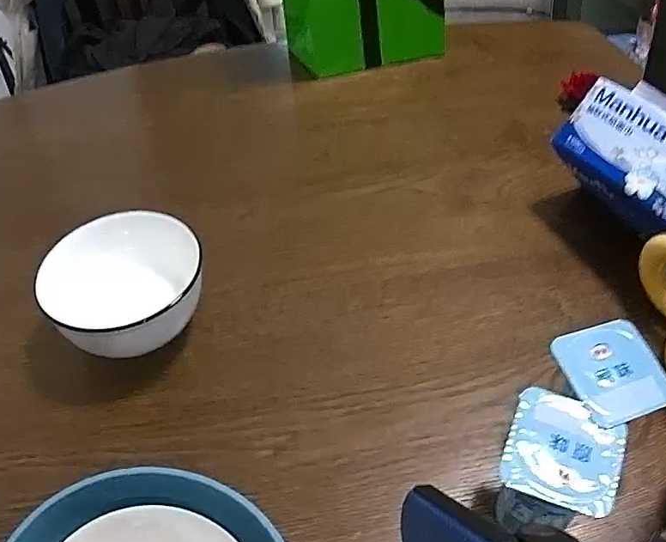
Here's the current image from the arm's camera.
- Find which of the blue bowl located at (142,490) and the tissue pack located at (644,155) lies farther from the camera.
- Probably the tissue pack.
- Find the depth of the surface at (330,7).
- It's 65.8cm away.
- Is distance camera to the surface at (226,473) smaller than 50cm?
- yes
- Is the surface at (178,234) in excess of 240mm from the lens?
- yes
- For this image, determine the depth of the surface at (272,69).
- 73.0cm.
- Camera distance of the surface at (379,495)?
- About 35.3cm from the camera.
